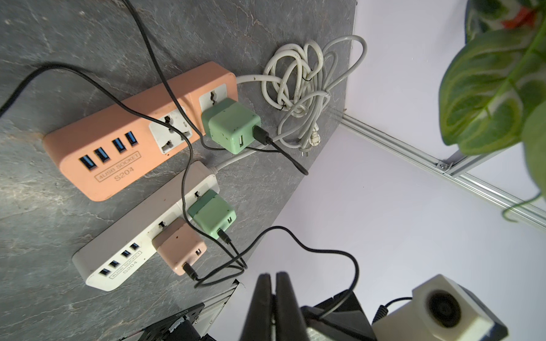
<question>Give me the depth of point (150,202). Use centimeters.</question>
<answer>23.3 cm.</answer>
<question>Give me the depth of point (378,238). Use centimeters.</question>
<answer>71.9 cm.</answer>
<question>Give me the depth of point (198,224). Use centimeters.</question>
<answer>25.1 cm.</answer>
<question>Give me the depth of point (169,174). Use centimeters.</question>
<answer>24.7 cm.</answer>
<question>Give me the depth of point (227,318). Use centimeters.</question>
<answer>76.5 cm.</answer>
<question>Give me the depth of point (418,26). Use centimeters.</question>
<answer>41.2 cm.</answer>
